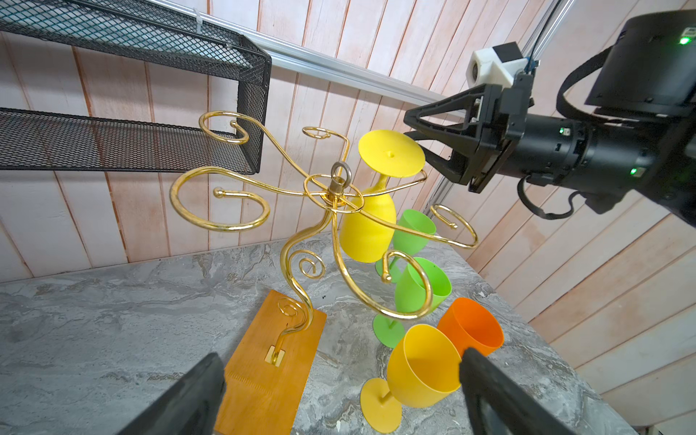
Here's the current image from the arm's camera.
1. teleop check: sideways distance from claw to the yellow disc seen at (390, 151)?
4.6 centimetres to the right
2. What distance along the pointing axis separates the jaws from the yellow disc seen at (390, 151)?
about 17.4 centimetres
